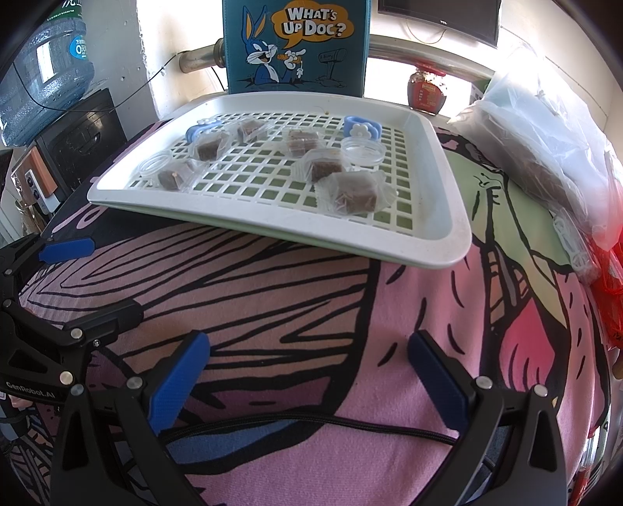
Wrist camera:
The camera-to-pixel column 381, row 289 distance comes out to 13 cm.
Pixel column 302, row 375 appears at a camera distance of 10 cm.
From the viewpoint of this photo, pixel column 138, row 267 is 14 cm away.
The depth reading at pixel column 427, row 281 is 13 cm.
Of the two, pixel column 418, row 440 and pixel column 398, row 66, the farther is pixel column 398, row 66.
